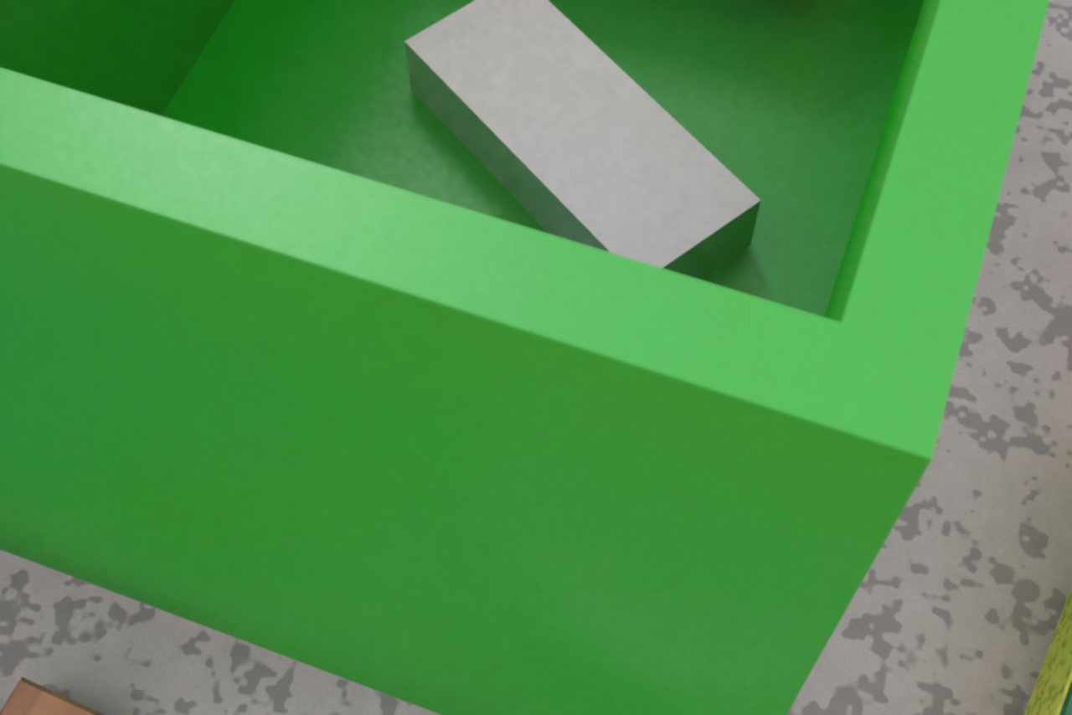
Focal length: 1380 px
Hey, which is nearer the camera, point [936, 471] or point [402, 12]?
Point [936, 471]
farther from camera: point [767, 162] or point [219, 228]?
Point [767, 162]
Tell me the distance from the camera to the block seen at [579, 137]. A rough figure will do.
13 inches
